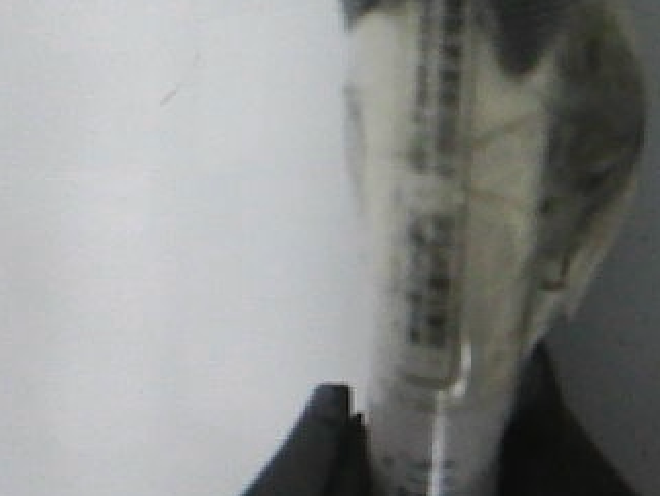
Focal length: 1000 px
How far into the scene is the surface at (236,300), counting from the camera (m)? About 0.322 m.
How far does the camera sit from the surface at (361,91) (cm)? About 8.2 cm from the camera.
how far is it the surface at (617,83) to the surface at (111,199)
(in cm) That's roughly 22.8 cm.
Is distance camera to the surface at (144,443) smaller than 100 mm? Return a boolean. False
